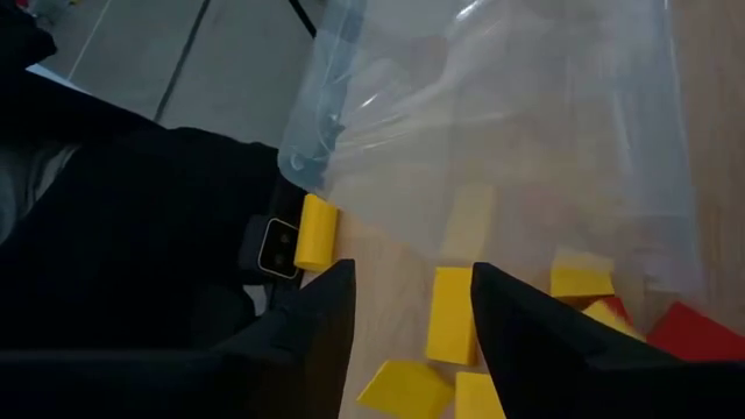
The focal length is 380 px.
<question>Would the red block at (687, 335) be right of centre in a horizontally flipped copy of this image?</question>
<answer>no</answer>
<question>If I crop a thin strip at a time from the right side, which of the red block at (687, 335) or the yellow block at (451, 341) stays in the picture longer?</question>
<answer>the yellow block</answer>
